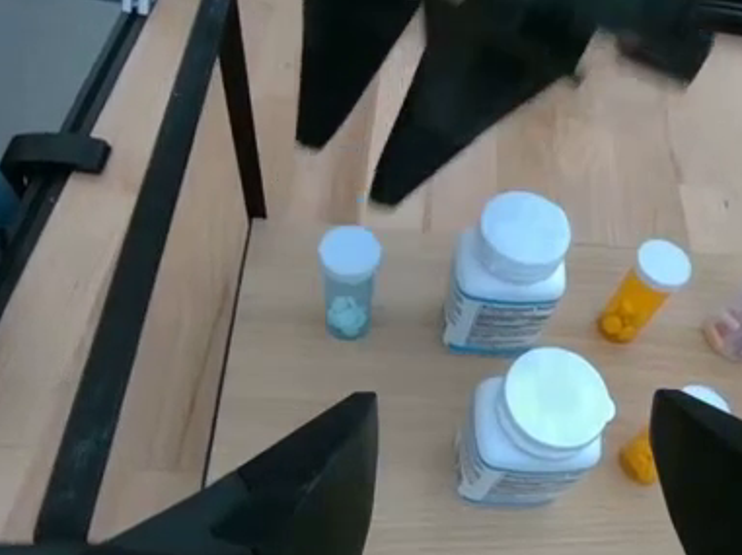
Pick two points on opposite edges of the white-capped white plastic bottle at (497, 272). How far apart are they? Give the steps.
Actual size ≈ 5.0 cm
Edges: (455, 264), (565, 286)
Size in pixels = sqrt((565 - 455)^2 + (286 - 264)^2) = 112 px
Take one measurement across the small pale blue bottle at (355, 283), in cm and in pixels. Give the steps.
Actual size ≈ 2.1 cm
Edges: (324, 283), (372, 283)
Size in pixels = 372 - 324 = 48 px
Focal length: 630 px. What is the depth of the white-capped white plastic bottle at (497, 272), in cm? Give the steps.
Distance = focal length * actual size / size in pixels = 630 * 5.0 / 112 = 28.1 cm
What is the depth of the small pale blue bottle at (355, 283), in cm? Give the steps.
Distance = focal length * actual size / size in pixels = 630 * 2.1 / 48 = 27.6 cm
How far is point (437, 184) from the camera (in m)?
0.443
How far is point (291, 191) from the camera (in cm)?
42.0
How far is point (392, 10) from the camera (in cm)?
24.0
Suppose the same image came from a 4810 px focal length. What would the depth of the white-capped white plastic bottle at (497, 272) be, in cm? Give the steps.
Distance = focal length * actual size / size in pixels = 4810 * 5.0 / 112 = 214.7 cm
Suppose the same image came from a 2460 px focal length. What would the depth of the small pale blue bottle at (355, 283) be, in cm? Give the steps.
Distance = focal length * actual size / size in pixels = 2460 * 2.1 / 48 = 107.6 cm
